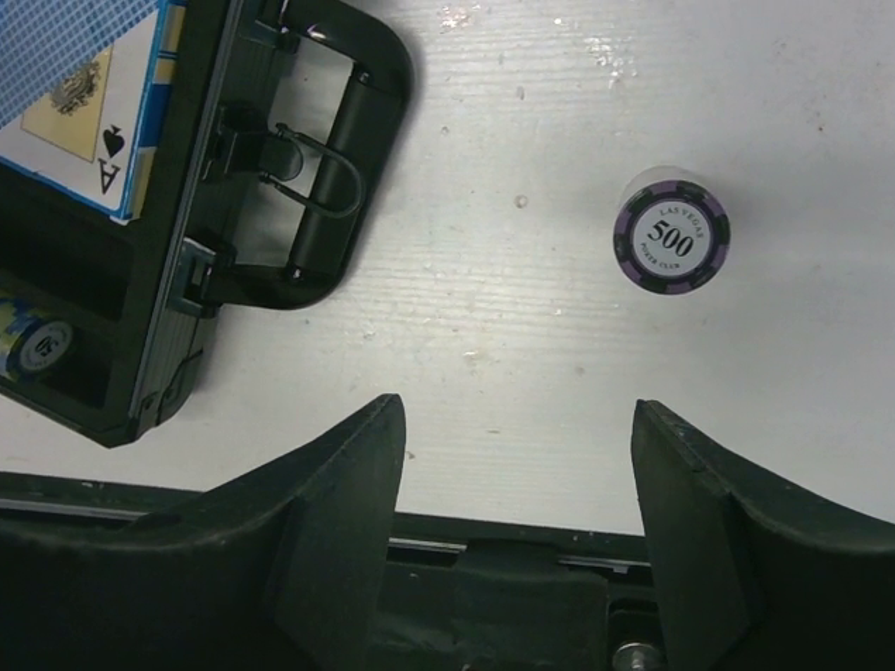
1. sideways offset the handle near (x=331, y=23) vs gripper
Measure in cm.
left by 7.3 cm
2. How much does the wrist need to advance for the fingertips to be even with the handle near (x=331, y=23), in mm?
162 mm
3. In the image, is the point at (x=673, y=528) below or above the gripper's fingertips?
below
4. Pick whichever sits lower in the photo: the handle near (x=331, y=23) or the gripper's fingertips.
the gripper's fingertips
